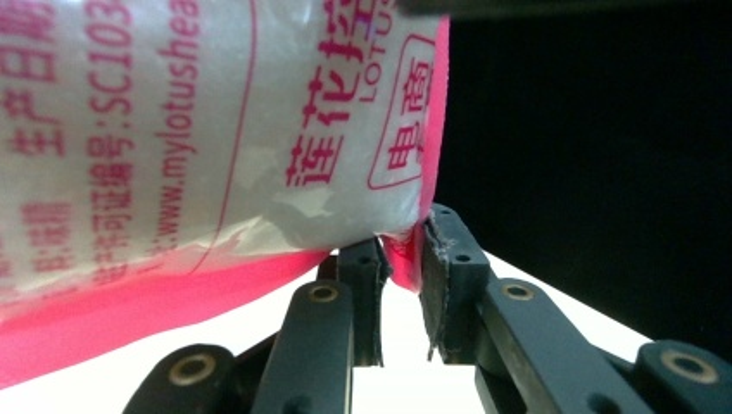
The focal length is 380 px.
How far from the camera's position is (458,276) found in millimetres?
75

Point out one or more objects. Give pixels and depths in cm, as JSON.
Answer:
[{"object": "packet", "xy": [216, 147], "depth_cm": 5.4}]

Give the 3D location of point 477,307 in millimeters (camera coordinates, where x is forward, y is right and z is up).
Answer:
(76, 23, -21)

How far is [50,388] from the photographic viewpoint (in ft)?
0.489

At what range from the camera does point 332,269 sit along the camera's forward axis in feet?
0.281

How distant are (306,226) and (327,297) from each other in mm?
14

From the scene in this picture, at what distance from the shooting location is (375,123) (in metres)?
0.067

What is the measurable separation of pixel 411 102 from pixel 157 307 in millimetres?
65

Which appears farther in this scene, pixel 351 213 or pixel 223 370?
pixel 351 213

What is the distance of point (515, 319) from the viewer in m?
0.063

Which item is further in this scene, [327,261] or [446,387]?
[446,387]

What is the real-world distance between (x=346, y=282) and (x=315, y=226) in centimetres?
1.3

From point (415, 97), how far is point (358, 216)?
1.04 inches

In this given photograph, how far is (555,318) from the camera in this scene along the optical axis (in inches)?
2.49

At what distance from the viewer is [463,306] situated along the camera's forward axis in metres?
0.077

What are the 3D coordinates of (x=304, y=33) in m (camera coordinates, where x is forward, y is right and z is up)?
(0.052, -0.008, 0.024)

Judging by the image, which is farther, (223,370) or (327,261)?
(327,261)

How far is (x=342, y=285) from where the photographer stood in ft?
0.238
